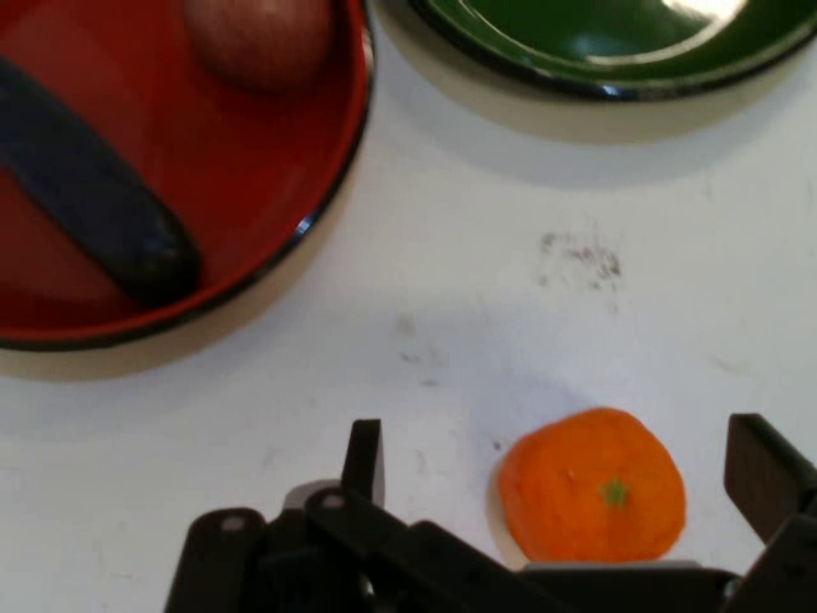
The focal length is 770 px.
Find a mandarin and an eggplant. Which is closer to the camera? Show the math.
Mandarin: pixel (594, 488), depth ~ 25.2 cm
Eggplant: pixel (96, 198), depth ~ 28.9 cm
Compare the depths: 25.2 < 28.9
Answer: mandarin
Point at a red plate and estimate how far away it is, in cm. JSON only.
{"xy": [326, 203], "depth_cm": 29.5}
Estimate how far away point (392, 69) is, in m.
0.352
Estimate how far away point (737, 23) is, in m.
0.342
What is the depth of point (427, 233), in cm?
32.9
